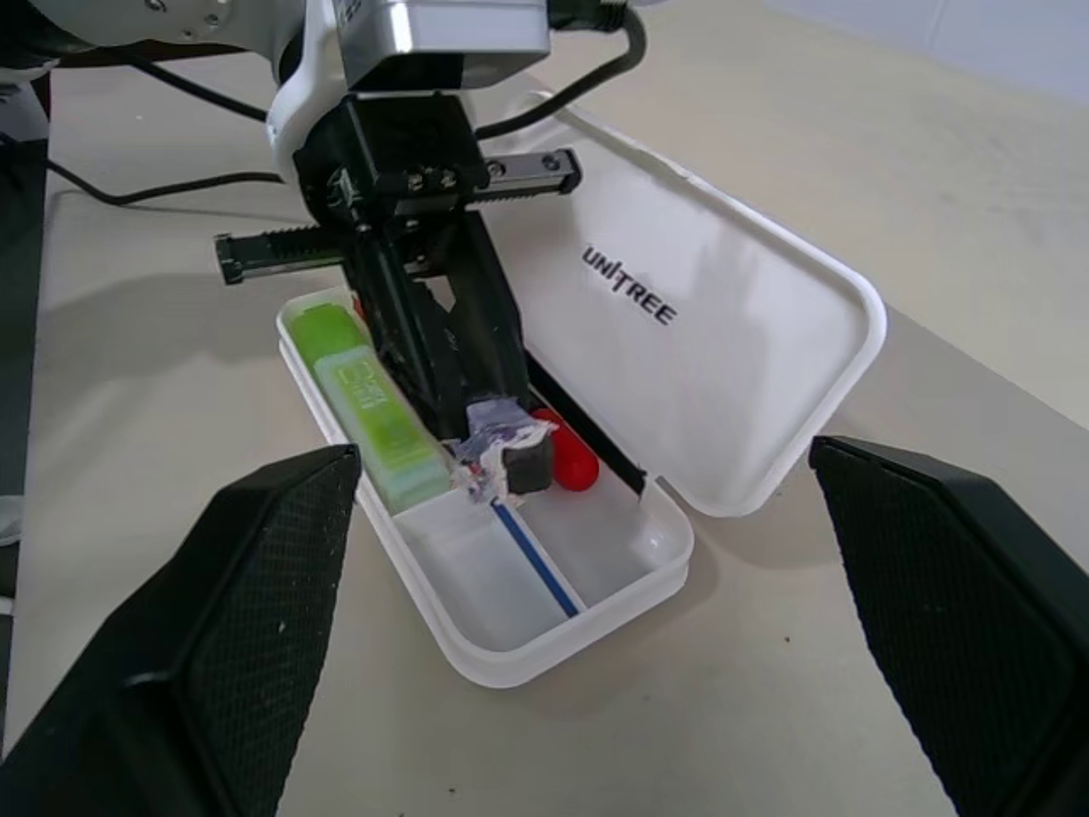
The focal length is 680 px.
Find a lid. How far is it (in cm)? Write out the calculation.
Location: (713, 339)
Endpoints: (577, 399), (731, 196)
Size in the image = sqrt((731 - 577)**2 + (399 - 196)**2) = 255 px
Physical size ~ 9.1 cm
Depth = focal length * physical size / size in the image = 680 * 9.1 / 255 = 24.3 cm
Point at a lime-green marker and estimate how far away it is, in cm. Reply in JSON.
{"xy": [368, 411], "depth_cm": 25.3}
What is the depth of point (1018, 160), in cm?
47.5
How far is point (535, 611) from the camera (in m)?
0.210
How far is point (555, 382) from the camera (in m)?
0.266
